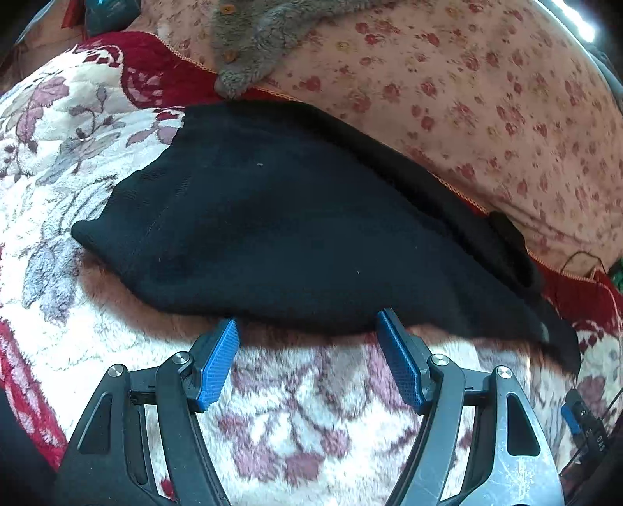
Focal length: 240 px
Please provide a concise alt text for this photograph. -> Two gripper devices with blue pads are positioned before a dark garment or cloth lying on floral bedding.
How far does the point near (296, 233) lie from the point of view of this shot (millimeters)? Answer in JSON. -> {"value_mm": 140}
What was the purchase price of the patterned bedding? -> The photograph cannot show its price.
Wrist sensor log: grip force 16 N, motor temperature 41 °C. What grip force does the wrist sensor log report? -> 16 N.
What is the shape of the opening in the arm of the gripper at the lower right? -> The opening is an elongated, roughly four-sided shape.
